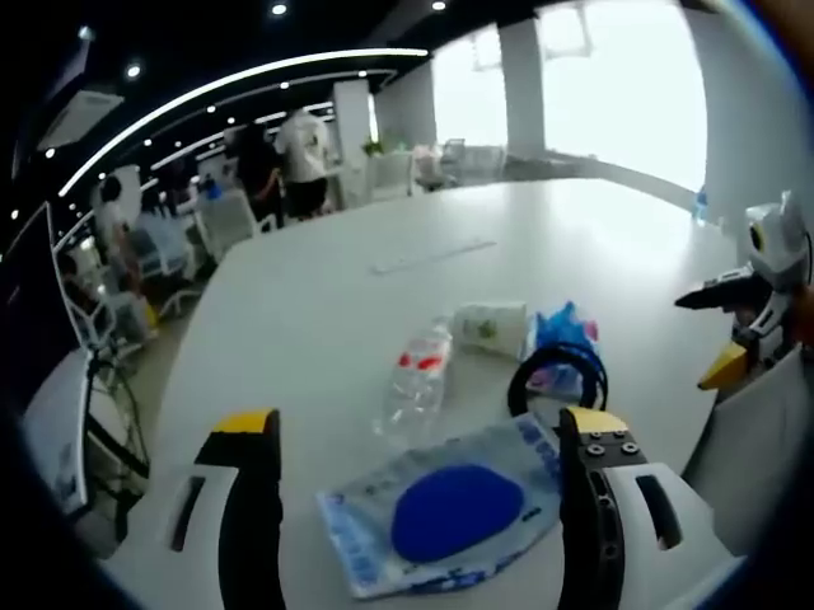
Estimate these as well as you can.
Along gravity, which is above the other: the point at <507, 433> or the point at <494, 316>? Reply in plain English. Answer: The point at <494, 316> is higher.
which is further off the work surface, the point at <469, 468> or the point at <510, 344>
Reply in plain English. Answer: It's the point at <510, 344>.
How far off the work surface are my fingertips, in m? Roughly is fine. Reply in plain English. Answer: The tips are 0.13 m up.
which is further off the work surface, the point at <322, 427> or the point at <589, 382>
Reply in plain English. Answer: The point at <589, 382> is higher.
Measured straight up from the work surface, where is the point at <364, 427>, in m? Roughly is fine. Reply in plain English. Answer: Its height is 0.00 m.
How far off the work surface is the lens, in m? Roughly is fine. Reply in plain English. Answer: It's 0.24 m up.
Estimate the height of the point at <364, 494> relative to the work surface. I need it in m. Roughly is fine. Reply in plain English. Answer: It's 0.02 m up.
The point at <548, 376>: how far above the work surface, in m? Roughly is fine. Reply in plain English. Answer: It's 0.02 m up.
